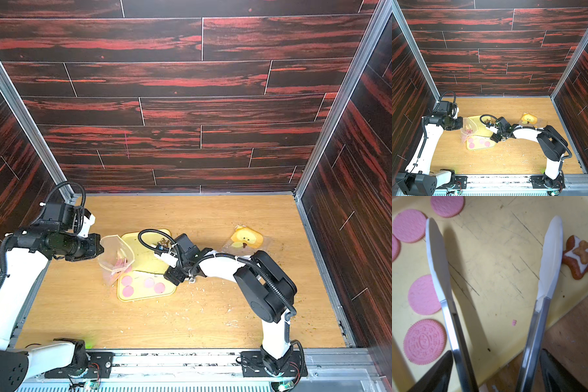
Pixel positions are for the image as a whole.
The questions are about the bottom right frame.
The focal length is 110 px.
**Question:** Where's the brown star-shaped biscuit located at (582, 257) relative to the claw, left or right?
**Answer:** right

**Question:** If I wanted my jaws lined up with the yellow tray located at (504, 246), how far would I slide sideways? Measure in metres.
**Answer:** right: 0.012 m

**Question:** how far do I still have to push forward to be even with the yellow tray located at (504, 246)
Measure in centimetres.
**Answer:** 8.4 cm

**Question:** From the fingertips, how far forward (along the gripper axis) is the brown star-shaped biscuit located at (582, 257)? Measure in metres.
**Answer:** 0.062 m

